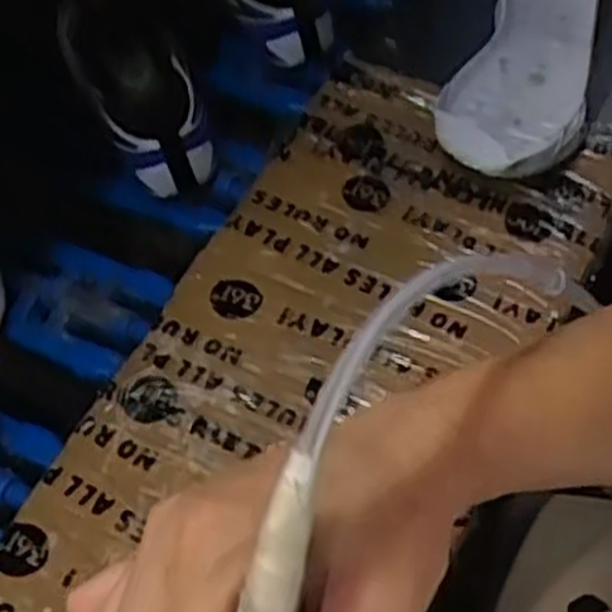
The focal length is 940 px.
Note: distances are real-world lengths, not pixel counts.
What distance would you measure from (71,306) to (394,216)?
0.24 m

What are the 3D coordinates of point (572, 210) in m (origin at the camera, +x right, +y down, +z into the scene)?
(0.188, -0.068, 0.660)

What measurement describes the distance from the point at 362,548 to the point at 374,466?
2.9 centimetres

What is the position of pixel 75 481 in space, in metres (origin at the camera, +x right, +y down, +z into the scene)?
(-0.137, 0.105, 0.566)

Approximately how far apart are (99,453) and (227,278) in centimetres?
14.7

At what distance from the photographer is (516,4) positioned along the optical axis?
0.75 m

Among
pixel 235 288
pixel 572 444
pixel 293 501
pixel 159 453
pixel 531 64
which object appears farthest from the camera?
pixel 531 64

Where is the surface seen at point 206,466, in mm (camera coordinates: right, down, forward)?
(-60, 97, 564)

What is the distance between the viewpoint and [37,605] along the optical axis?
0.52m

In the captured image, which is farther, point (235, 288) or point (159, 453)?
point (235, 288)

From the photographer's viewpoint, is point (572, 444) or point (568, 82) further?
point (568, 82)

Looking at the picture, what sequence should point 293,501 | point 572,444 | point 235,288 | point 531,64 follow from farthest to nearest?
point 531,64
point 235,288
point 572,444
point 293,501

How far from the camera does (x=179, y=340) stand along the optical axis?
0.61 metres

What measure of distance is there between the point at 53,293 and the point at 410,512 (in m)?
0.49

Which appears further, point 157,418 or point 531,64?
point 531,64

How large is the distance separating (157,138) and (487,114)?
0.776 feet

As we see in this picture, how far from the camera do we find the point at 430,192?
673 mm

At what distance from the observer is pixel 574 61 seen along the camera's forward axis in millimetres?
713

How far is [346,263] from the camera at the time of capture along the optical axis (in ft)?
2.10

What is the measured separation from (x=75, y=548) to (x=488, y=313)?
29.5 centimetres

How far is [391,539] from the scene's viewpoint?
25.7cm

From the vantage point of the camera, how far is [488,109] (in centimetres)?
69.5

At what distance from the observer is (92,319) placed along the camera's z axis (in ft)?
2.25
